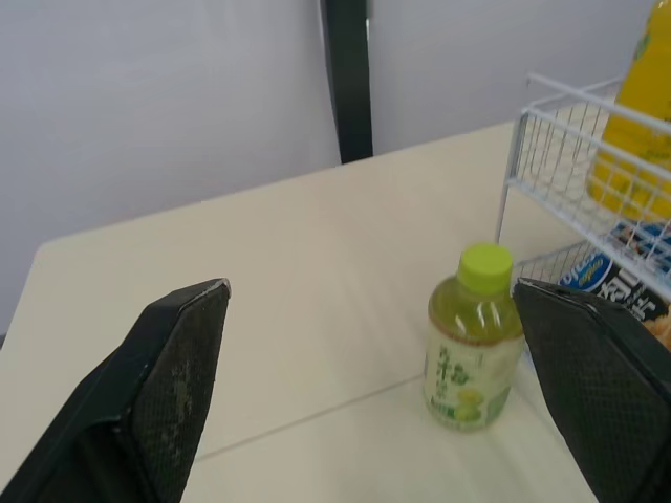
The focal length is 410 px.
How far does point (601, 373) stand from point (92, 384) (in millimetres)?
82

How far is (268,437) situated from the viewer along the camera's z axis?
1.071ft

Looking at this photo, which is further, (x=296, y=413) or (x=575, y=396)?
(x=296, y=413)

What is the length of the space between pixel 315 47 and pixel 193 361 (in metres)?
0.69

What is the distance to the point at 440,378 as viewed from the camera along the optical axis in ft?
0.92

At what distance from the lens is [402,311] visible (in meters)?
0.41

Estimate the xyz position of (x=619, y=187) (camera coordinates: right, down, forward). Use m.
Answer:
(0.174, -0.040, 0.251)

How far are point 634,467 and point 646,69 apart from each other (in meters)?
0.23

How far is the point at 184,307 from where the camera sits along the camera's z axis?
7.6 cm

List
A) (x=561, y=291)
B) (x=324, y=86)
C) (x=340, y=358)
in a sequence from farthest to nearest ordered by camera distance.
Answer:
(x=324, y=86) > (x=340, y=358) > (x=561, y=291)

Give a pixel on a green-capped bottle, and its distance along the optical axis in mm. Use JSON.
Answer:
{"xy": [473, 336], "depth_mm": 242}

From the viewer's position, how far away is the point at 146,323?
2.85 inches

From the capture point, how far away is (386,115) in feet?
2.56

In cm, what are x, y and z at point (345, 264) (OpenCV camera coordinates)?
(0.9, 1.5, 47.8)

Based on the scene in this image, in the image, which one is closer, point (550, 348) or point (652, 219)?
point (550, 348)

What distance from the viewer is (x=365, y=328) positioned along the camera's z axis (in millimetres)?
403

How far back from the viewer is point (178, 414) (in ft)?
0.23

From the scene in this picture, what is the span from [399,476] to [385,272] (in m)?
0.22
